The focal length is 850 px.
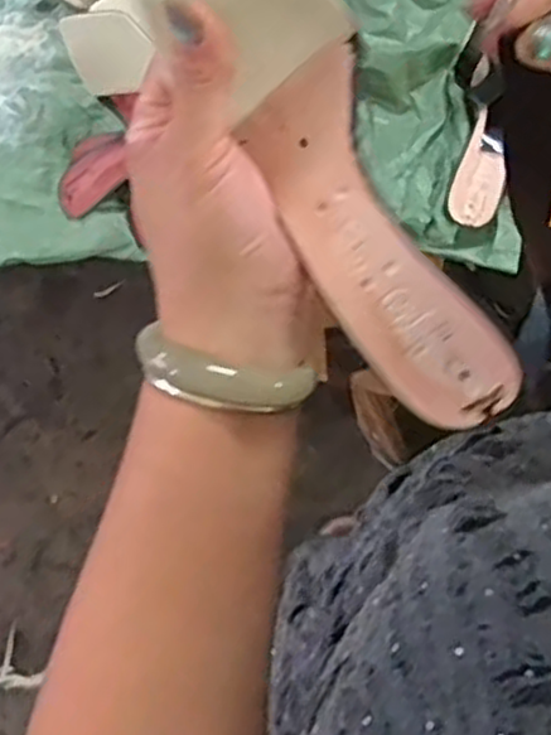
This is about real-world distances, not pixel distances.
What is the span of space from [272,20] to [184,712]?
24.3 centimetres

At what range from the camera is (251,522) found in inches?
13.74

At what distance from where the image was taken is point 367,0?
31.50 inches

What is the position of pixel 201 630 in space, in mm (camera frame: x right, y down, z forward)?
(-24, 90, 343)

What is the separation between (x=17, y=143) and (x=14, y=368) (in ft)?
2.569

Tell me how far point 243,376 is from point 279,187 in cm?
7.3

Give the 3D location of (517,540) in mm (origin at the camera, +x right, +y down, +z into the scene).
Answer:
(76, 52, 276)

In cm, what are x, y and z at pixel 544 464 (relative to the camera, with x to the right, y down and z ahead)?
(12.6, 4.3, 40.3)

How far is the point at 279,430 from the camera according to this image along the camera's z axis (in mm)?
344

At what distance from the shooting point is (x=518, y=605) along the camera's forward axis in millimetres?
246

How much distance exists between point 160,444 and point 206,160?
0.339 feet

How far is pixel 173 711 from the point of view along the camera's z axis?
0.335 m

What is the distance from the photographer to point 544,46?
0.250 meters

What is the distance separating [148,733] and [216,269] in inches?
6.19

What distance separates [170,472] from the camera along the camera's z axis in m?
0.328

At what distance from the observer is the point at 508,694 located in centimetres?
22.4

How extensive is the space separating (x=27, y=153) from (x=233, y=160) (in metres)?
0.619

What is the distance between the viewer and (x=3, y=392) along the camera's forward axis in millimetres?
1596
